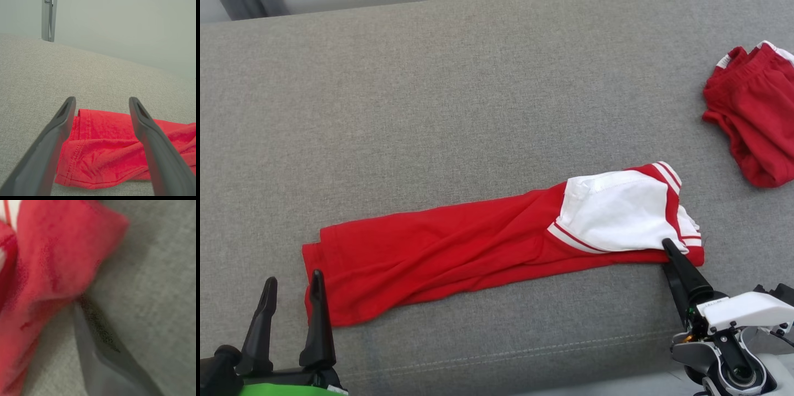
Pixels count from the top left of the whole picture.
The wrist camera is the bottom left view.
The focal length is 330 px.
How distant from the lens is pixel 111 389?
80mm

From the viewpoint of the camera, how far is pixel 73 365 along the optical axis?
10.9cm

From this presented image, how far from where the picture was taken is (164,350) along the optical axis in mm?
90

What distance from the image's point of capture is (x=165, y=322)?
0.09 meters

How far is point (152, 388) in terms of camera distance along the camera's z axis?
0.259ft

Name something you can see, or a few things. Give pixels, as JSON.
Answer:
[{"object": "garment", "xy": [49, 237]}]

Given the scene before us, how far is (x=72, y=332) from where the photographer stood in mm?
107

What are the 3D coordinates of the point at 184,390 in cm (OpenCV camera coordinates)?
(2.0, 2.2, 8.9)

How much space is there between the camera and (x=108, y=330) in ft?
0.31

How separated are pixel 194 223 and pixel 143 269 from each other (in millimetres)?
16

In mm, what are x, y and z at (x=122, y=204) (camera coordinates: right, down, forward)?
(6, -23, 87)

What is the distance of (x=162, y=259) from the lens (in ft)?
0.28
